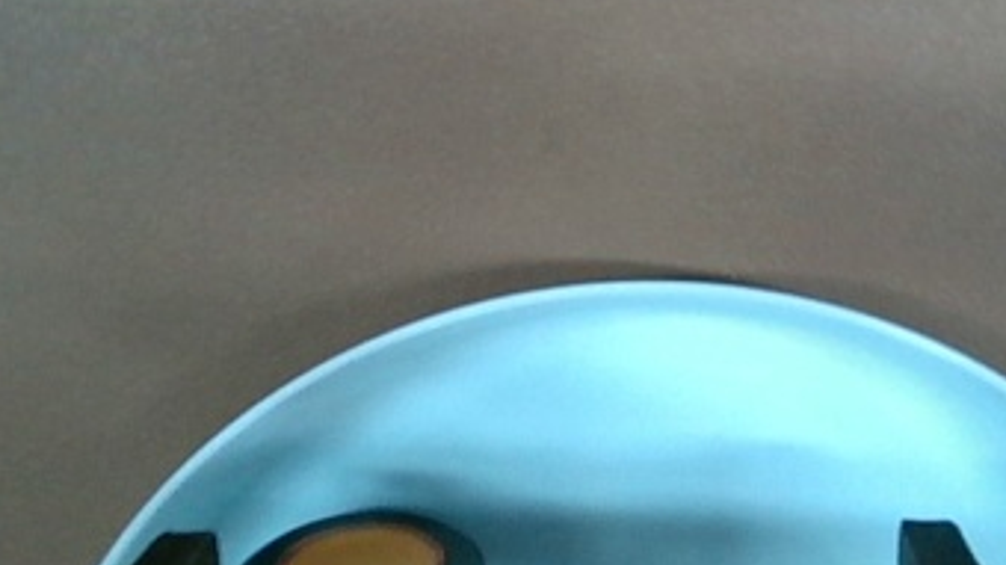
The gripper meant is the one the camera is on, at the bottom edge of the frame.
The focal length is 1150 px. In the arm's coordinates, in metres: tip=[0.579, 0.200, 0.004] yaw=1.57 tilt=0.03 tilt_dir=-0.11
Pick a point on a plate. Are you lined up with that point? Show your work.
Plate: at (684, 465)
Going straight down, the gripper lands at: (572, 513)
Offset right in the picture: about 0.017 m
Offset up in the picture: about 0.008 m
Picture right, in the arm's axes = (cos(yaw), sin(yaw)) = (cos(1.57), sin(1.57)) = (0.001, 1.000)
Picture up, in the arm's axes = (-sin(yaw), cos(yaw)) = (-1.000, 0.001)
Move = offset right * picture right + offset up * picture up = 0.017 * (0.001, 1.000) + 0.008 * (-1.000, 0.001) = (-0.008, 0.017) m
Target = tip + move = (0.579, 0.200) + (-0.008, 0.017) = (0.571, 0.217) m
Length of the move = sqrt((-0.008)^2 + 0.017^2) = 0.019 m
Lined up (within 0.02 m)? 0.019 < 0.02, so yes
